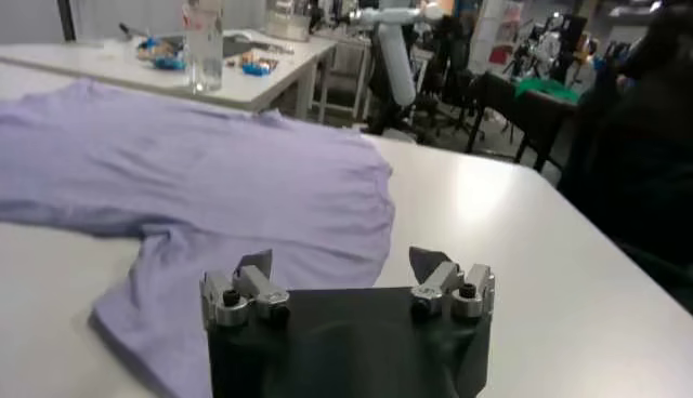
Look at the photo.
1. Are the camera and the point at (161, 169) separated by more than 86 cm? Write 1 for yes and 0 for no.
0
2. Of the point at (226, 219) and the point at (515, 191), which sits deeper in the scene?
The point at (515, 191)
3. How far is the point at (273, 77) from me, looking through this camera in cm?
About 106.8 cm
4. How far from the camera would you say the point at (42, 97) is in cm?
About 56.2 cm
